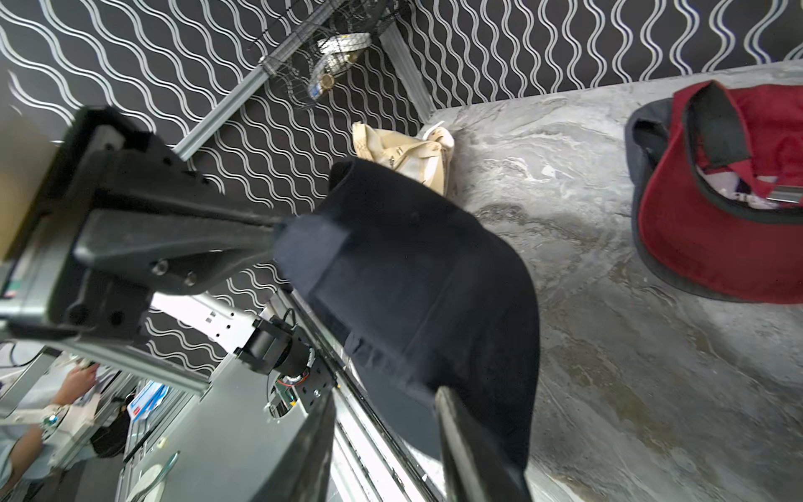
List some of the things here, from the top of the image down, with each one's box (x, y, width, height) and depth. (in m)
1. black wire basket: [252, 0, 158, 109], 0.643 m
2. beige fabric bag: [353, 122, 101, 73], 0.651 m

